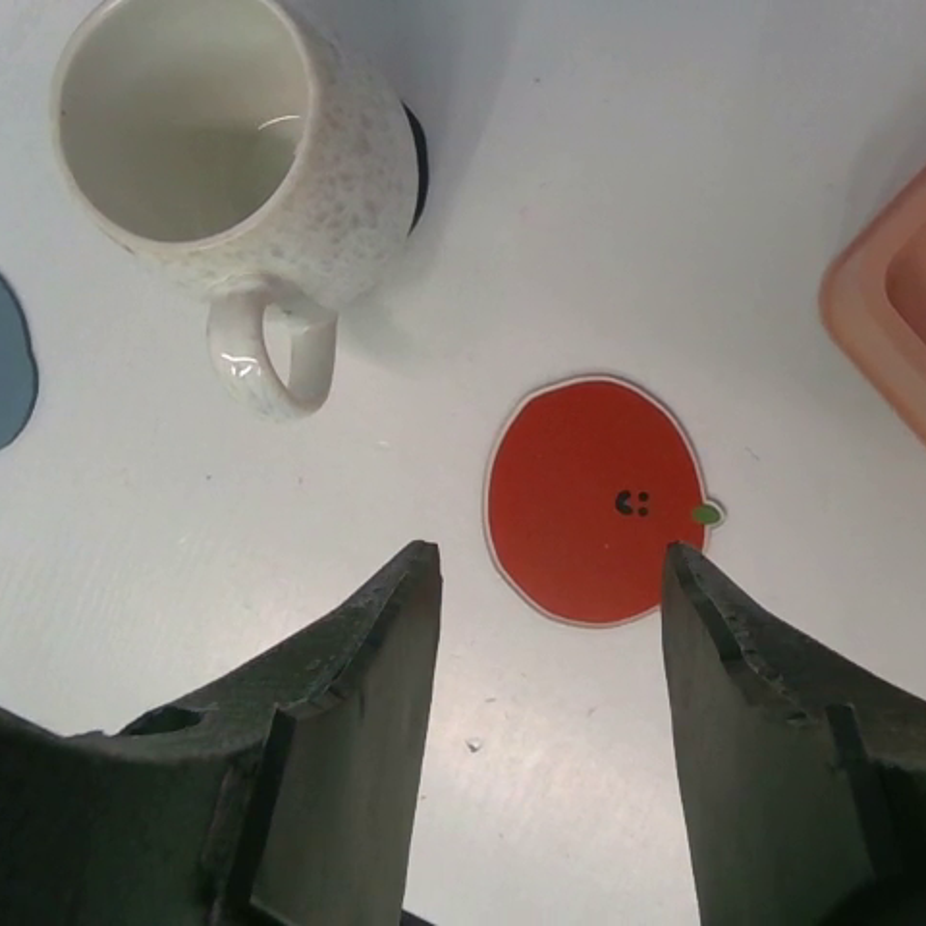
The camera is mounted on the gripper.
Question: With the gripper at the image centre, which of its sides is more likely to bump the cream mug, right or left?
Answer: left

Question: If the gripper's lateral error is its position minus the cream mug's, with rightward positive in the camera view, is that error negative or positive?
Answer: positive

